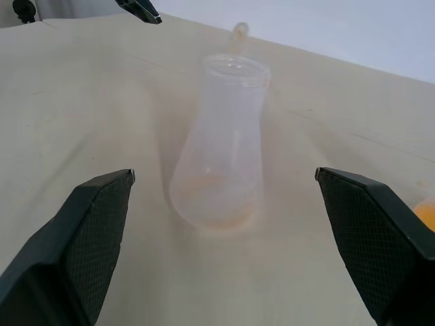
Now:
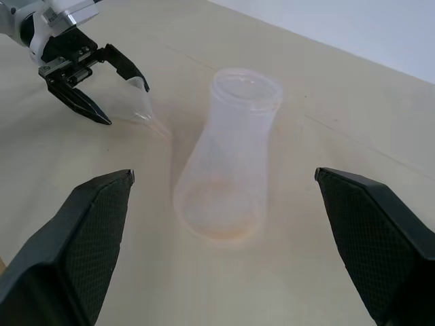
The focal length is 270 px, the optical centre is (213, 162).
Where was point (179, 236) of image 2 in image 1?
[177, 232]
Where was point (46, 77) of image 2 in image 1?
moved
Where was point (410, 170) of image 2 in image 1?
[388, 148]
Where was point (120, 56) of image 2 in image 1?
moved
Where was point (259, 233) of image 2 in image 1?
[257, 219]
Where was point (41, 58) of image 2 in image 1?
moved
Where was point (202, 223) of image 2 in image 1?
[199, 217]
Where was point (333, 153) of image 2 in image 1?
[315, 140]
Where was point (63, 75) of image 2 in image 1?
moved
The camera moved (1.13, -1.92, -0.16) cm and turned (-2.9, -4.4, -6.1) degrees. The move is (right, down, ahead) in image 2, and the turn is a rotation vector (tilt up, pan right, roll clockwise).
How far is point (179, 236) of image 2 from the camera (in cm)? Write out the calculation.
Match in image 1: (177, 232)
Lens distortion: small
Without the rotation = (177, 232) rotated by (2.9, 4.4, 6.1) degrees = (192, 214)
Disparity in y = 214 − 236 = -22 px
Pixels from centre = 214 − 162 = 52 px
Depth = (focal length × move down − pixels from centre × move ahead) / disparity = (270 × (-1.92) − 52 × (-0.16)) / (-22) = (-518.4 − (-8.32)) / (-22) = -510.08 / (-22) = 23.2 cm
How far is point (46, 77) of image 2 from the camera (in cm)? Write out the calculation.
Match in image 1: it moved, so can't triangulate
Depth ≈ 26.6 cm
